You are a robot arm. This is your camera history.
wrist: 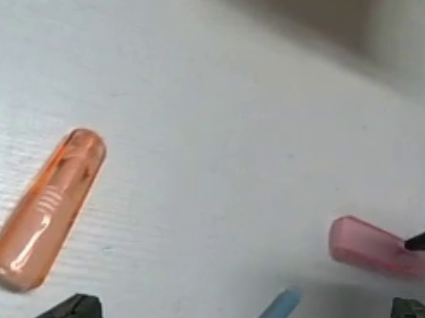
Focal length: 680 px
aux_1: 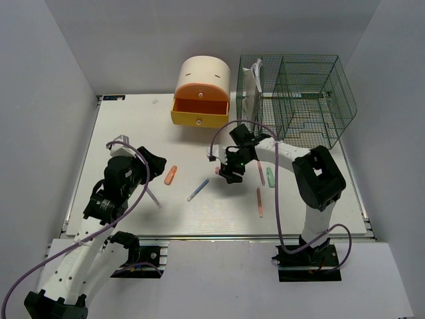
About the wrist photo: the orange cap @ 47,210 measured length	87 mm.
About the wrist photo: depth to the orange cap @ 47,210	317 mm.
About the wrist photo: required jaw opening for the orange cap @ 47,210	27 mm.
